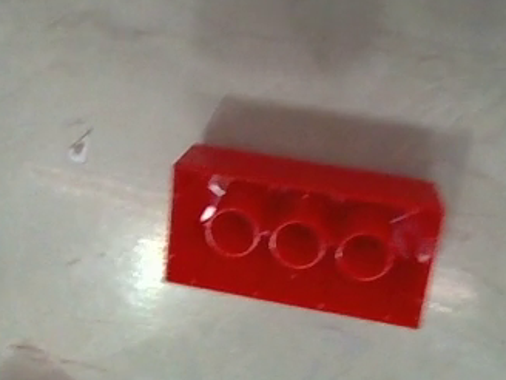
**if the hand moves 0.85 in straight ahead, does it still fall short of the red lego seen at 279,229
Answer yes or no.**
Yes.

